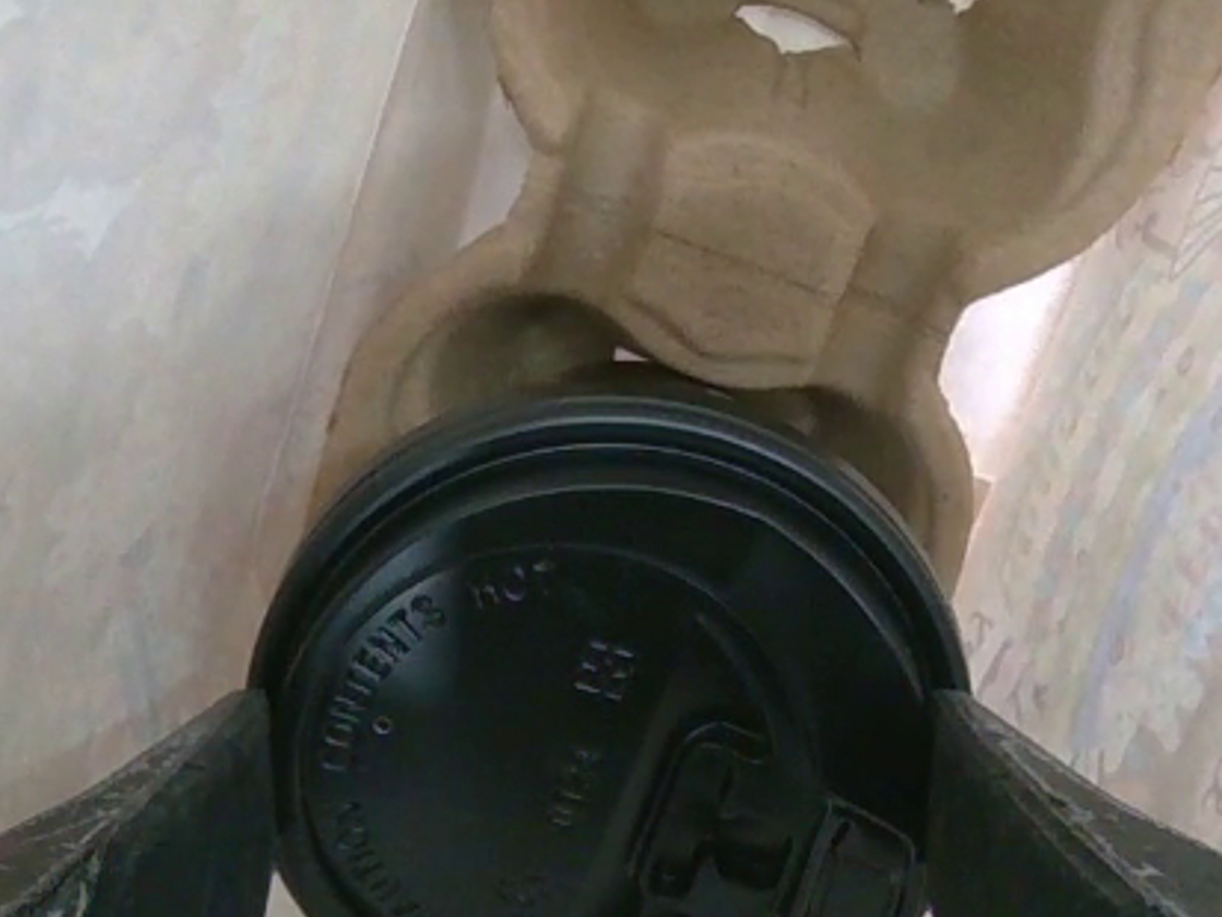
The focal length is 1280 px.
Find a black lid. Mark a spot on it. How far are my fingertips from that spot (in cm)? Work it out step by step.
Where the fingertips would meet: at (605, 724), depth: about 14.9 cm
Black lid: at (608, 649), depth: about 13.5 cm
Ahead = object depth - fingertip depth = 13.5 - 14.9 = -1.4 cm
Right of the fingertips: about 0.1 cm
Down from the fingertips: about -1.0 cm
Total distance = sqrt(ahead^2 + right^2 + down^2) = sqrt((-1.4)^2 + 0.1^2 + (-1.0)^2) = 1.7 cm
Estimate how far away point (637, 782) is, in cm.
13.8
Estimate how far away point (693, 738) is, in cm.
13.6
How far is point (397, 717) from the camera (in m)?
0.14
